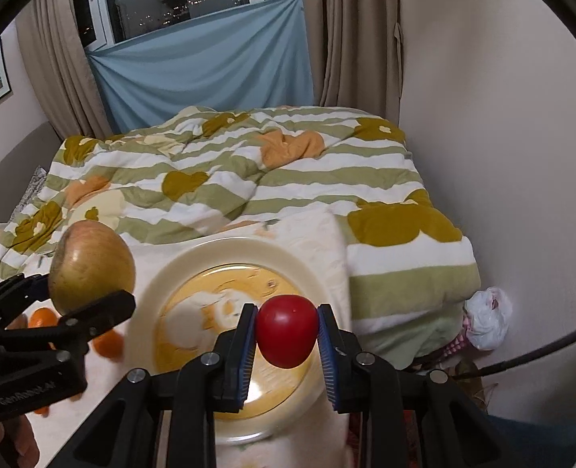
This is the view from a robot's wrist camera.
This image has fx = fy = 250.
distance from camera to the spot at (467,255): 351 mm
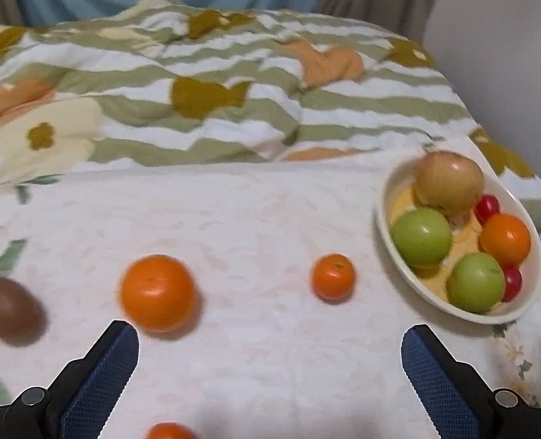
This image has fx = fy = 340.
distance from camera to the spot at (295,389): 230 mm
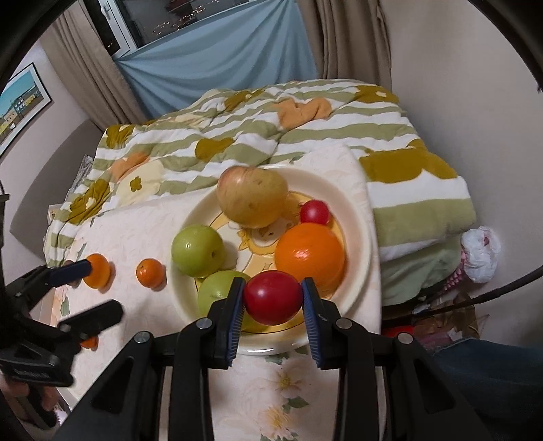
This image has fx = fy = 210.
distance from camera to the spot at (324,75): 968 mm
